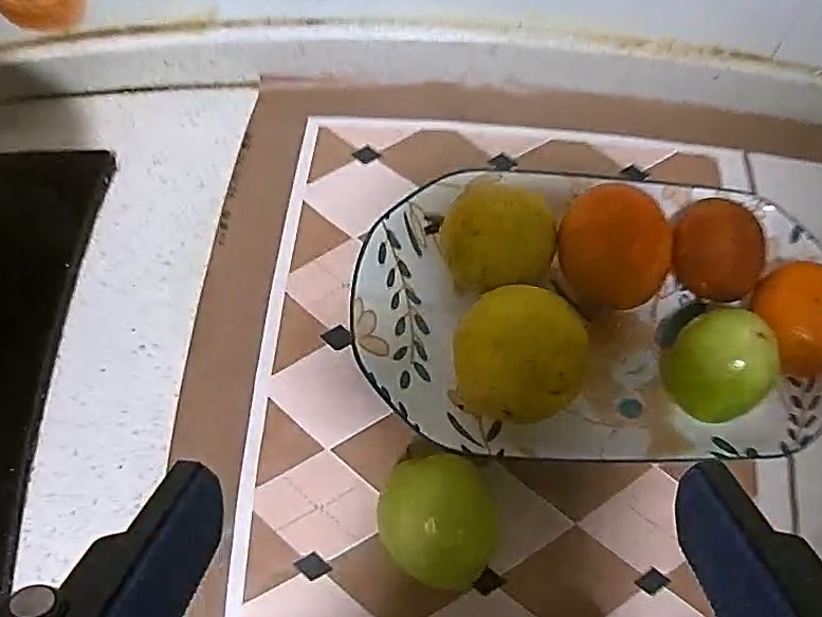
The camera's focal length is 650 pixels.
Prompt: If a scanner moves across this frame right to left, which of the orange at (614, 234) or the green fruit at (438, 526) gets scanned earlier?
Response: the orange

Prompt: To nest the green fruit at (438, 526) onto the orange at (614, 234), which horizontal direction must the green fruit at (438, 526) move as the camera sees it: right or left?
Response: right

